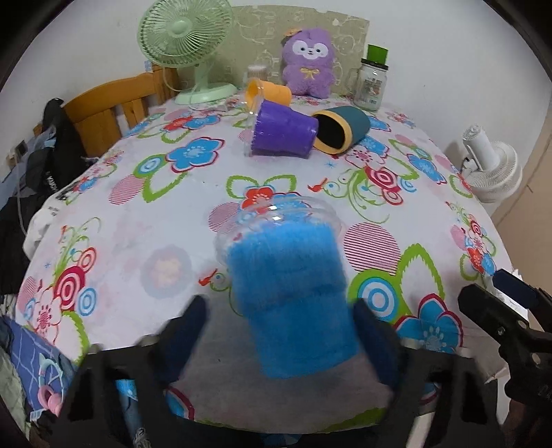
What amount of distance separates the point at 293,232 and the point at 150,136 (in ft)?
1.227

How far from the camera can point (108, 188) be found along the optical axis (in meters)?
0.217

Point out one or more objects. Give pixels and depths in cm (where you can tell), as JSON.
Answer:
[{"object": "counter", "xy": [145, 221], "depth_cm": 18.5}, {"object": "teal tumbler", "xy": [342, 133]}, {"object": "orange cup", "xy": [271, 93], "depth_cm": 31.4}, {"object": "purple cup", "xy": [281, 133], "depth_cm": 21.8}, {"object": "blue cup", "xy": [293, 296], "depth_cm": 9.1}]

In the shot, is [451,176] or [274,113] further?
[451,176]

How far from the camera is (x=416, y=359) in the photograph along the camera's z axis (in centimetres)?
5.6

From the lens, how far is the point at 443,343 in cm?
12.1

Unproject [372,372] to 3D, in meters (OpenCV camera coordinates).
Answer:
(0.065, 0.090, 0.114)

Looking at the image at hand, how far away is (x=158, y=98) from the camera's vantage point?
0.487 metres

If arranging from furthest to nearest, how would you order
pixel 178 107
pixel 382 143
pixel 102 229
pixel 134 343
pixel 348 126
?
pixel 178 107 → pixel 382 143 → pixel 348 126 → pixel 102 229 → pixel 134 343

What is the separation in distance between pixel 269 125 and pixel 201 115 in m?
0.237

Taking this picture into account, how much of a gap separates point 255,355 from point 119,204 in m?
0.224

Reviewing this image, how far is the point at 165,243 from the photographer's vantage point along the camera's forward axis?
17.1 centimetres

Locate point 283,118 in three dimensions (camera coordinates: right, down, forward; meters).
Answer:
(0.006, -0.138, 0.211)

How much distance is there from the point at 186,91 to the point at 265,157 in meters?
0.430

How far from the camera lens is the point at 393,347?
6.7cm

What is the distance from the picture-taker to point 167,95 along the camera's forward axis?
483 mm

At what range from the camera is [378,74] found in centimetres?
35.1

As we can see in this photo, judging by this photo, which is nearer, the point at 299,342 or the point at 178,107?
the point at 299,342
